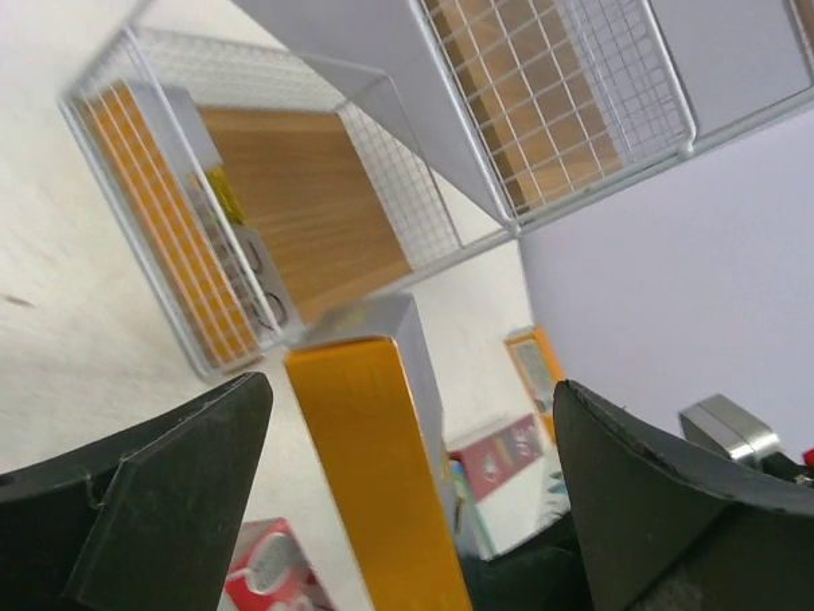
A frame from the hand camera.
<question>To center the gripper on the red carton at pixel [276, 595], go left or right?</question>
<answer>left</answer>
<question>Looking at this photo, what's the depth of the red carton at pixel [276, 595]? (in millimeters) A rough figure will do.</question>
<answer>~303 millimetres</answer>
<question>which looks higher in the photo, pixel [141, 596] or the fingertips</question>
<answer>the fingertips</answer>
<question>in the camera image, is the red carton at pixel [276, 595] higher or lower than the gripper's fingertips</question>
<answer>lower</answer>
